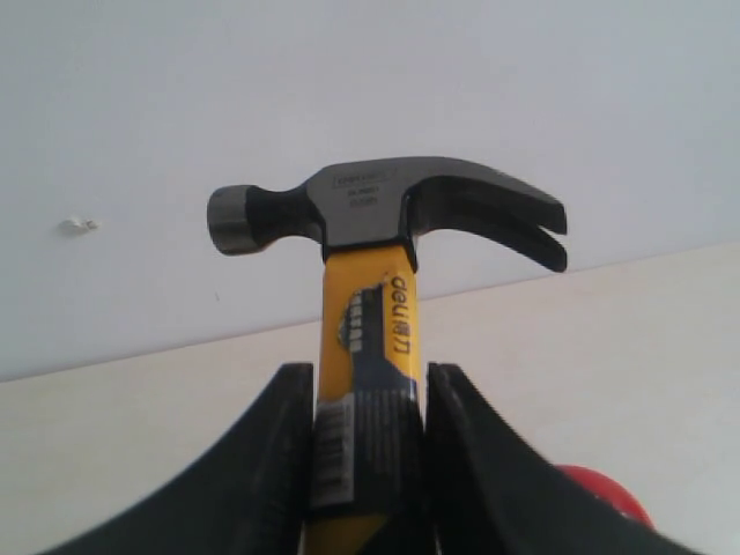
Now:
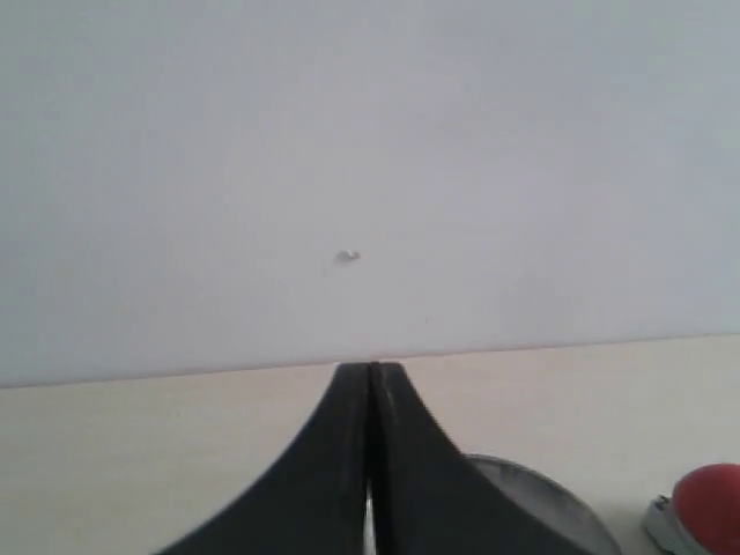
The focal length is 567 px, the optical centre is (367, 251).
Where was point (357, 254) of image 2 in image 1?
[91, 224]
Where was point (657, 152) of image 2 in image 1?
[483, 70]
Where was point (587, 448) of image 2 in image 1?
hidden
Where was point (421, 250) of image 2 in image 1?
[186, 210]
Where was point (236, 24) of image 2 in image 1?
out of view
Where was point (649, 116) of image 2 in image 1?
[470, 21]
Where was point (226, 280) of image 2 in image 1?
out of view
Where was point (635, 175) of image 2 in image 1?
[459, 100]
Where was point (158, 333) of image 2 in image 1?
out of view
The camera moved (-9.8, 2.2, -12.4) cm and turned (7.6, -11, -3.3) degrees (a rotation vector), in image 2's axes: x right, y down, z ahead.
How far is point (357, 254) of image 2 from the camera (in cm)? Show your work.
Same point in image 1: (91, 224)
Lens distortion: small
With the camera's turn undone = (91, 224) rotated by (-7.6, 11, 3.3) degrees = (215, 287)
Parallax in x = 215 - 357 = -142 px
Pixels from centre = 215 - 367 = -152 px
Depth = (focal length · move right - pixels from centre · move ahead) / parallax = (567 · (-9.8) - (-152) · (-12.4)) / (-142) = (-5556.6 - 1884.8) / (-142) = -7441.4 / (-142) = 52.4 cm
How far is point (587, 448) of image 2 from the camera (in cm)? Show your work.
Same point in image 1: hidden, so can't triangulate
Depth ≈ 51.5 cm
